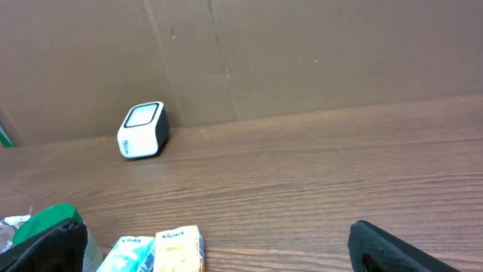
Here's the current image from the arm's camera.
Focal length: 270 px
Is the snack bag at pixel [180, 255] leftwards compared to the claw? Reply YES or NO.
YES

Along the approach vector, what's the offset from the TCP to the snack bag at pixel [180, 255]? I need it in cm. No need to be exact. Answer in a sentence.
In the pointing direction, the distance still to close between the jaws and the snack bag at pixel [180, 255] is 14 cm.

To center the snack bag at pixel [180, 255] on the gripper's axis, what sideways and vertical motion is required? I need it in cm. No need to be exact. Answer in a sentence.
To line the gripper up with the snack bag at pixel [180, 255] in its own frame, it should move 5 cm to the left and 17 cm down.

